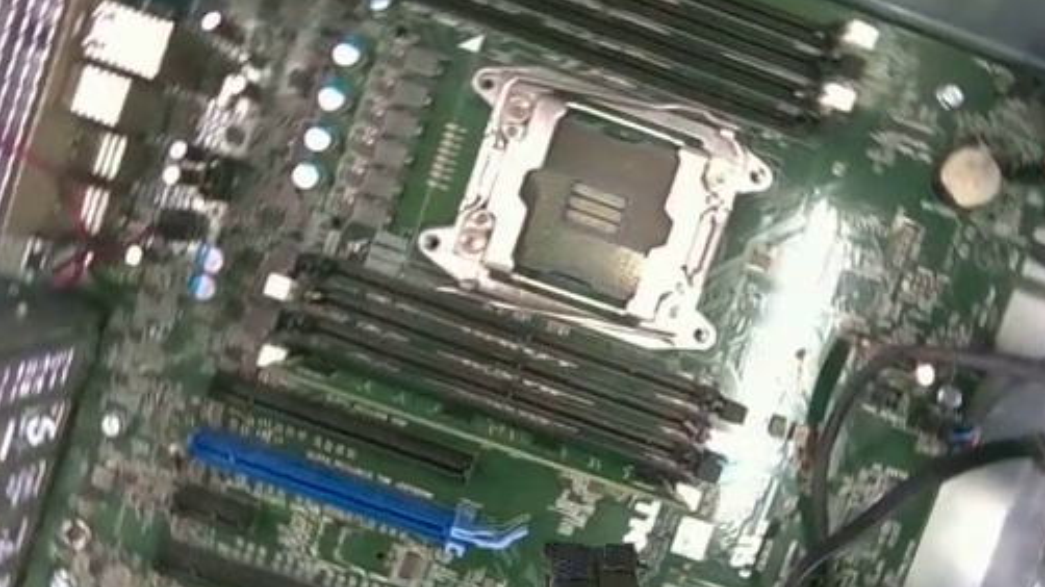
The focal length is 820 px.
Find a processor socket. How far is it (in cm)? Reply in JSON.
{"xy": [602, 192], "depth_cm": 27.0}
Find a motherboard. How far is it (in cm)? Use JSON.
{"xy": [533, 207], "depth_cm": 27.0}
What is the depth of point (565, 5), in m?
0.27
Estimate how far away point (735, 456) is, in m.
0.28
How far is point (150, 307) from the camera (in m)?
0.27
